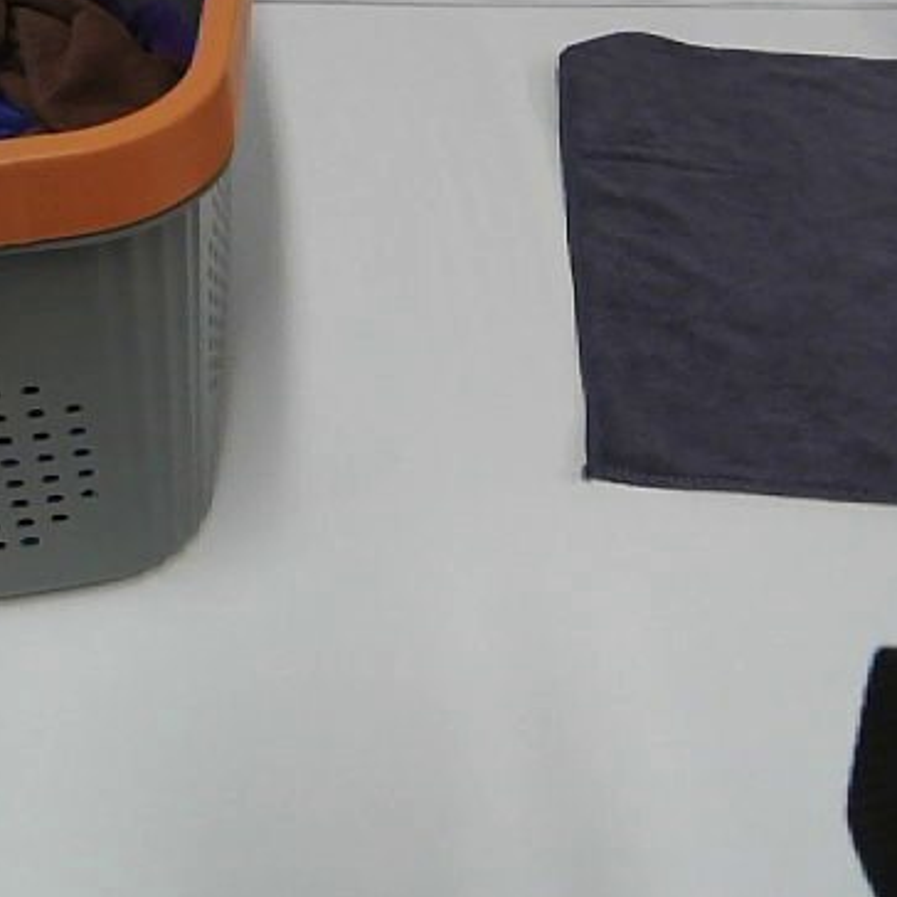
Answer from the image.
Query: For the grey basket seen at x=28, y=449, what's the left/right correction for the gripper in inches?
Result: 4.2 inches left
Query: how far do I still have to push forward to be even with the grey basket seen at x=28, y=449
Measure in inches.
Result: 9.0 inches
